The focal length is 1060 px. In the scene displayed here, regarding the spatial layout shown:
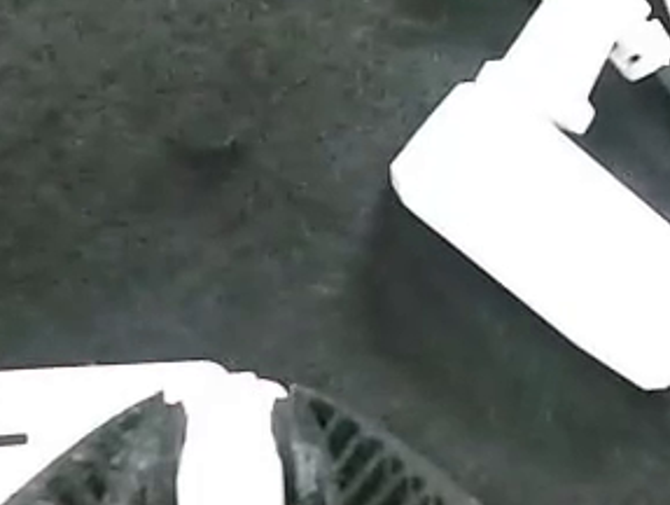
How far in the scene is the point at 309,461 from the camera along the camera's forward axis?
0.120 meters

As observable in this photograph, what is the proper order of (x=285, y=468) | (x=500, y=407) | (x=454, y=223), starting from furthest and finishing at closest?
(x=500, y=407), (x=454, y=223), (x=285, y=468)

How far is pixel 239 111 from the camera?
0.555 ft

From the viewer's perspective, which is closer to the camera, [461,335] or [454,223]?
[454,223]

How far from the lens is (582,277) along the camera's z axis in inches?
5.94

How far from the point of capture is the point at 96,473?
0.378 ft

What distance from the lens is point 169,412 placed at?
5.08 inches

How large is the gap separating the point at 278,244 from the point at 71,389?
0.136ft

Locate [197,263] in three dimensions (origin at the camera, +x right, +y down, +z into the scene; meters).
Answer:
(-0.021, 0.002, 0.164)

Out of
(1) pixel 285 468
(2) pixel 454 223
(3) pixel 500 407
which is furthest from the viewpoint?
(3) pixel 500 407

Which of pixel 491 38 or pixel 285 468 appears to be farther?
pixel 491 38

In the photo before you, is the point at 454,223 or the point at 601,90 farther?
the point at 601,90

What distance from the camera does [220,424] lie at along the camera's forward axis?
126mm

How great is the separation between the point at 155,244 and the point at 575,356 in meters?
0.071

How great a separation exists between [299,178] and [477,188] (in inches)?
1.31

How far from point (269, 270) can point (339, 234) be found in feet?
0.042

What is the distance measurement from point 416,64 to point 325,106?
1.7cm

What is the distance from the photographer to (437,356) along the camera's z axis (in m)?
0.171

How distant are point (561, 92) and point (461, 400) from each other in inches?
2.03

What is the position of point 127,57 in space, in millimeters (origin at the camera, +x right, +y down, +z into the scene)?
(-33, -31, 166)

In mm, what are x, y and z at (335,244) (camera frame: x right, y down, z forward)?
(0, -1, 169)

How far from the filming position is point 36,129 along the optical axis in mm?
162

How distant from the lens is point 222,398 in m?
0.132
